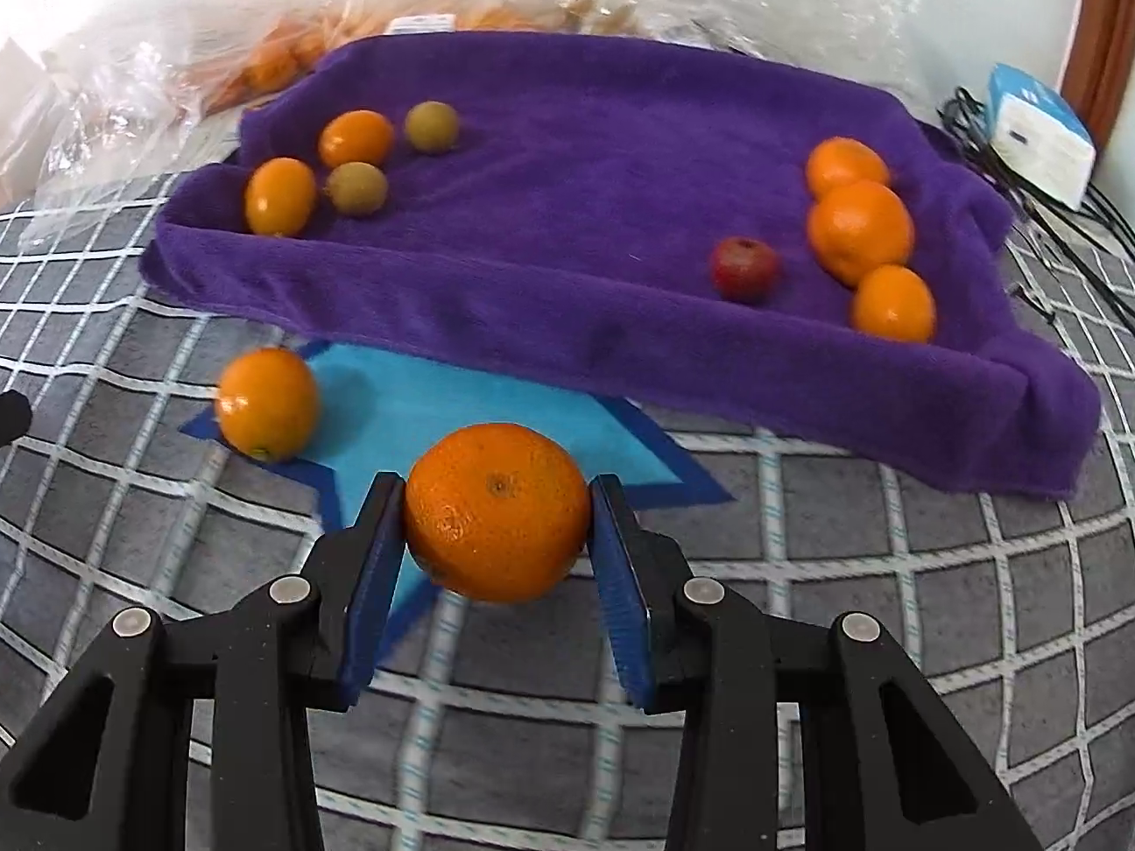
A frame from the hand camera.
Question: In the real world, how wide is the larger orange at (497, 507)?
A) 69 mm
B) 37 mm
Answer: B

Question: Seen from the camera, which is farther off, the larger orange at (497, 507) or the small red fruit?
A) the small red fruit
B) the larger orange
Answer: A

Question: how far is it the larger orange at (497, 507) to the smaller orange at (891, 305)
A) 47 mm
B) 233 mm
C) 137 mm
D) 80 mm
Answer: C

